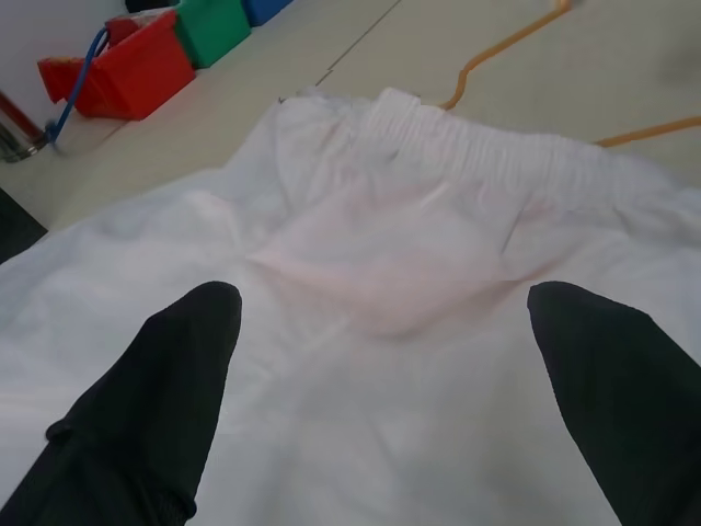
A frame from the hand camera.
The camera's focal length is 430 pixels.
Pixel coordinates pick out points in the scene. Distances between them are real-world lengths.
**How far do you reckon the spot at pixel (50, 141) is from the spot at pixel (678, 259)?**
637 mm.

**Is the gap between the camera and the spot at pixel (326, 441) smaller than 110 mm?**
No.

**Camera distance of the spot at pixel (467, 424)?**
146 mm.

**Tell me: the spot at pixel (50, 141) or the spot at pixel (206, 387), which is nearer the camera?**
The spot at pixel (206, 387).

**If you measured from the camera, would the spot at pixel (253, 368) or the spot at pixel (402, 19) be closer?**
The spot at pixel (253, 368).

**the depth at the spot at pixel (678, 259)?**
171 mm.

